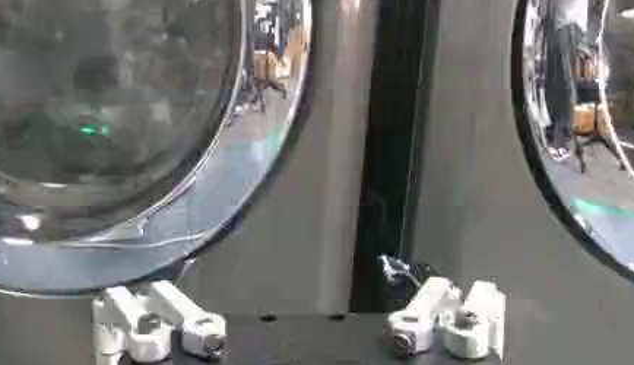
the spot at pixel (338, 3) range from camera - 474 mm
d(the spot at pixel (399, 79), the spot at pixel (377, 19)) - 65 mm
sensor-to-spot at pixel (377, 18) distance - 485 mm
lens-to-spot at pixel (399, 79) distance - 501 mm
camera depth of the spot at pixel (460, 110) - 504 mm
the spot at pixel (377, 19) depth from viewpoint - 486 mm
dist the spot at pixel (390, 143) to the spot at pixel (506, 132) - 119 mm
real distance the spot at pixel (338, 3) to the spot at pixel (377, 18) - 44 mm
